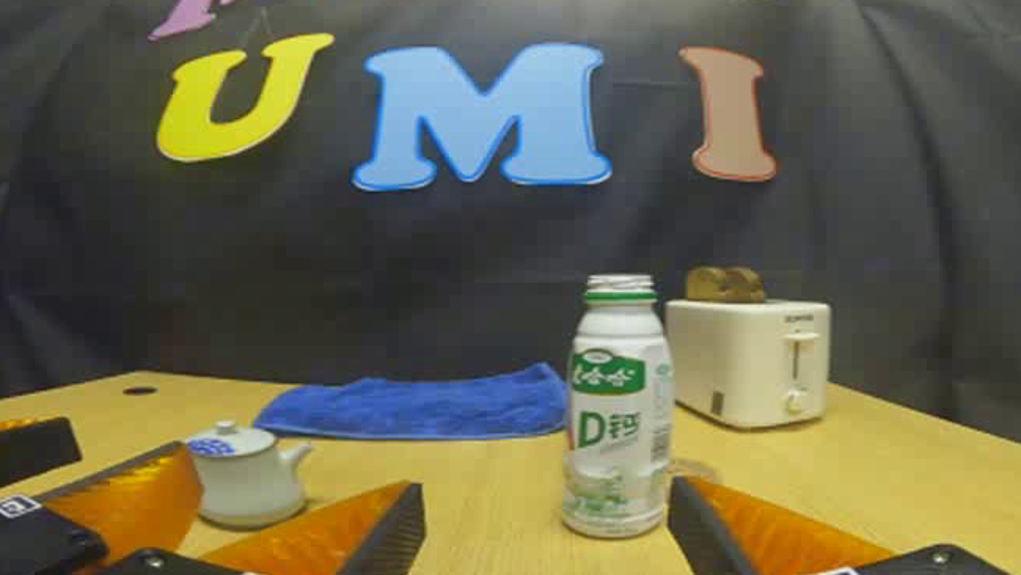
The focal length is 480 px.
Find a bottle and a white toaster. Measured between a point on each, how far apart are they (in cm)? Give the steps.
Bottle: pixel (619, 421), depth ≈ 25.7 cm
White toaster: pixel (748, 362), depth ≈ 46.1 cm
Difference across the image ≈ 19.2 cm
Depth difference = 46.1 - 25.7 = 20.4 cm
Straight-line distance = √(difference across the image² + depth difference²) = √(19.2² + 20.4²) = 28.0 cm
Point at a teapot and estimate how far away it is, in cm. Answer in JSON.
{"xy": [248, 472], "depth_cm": 24.8}
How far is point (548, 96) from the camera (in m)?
0.623
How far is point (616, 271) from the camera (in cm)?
66.6
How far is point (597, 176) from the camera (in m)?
0.645
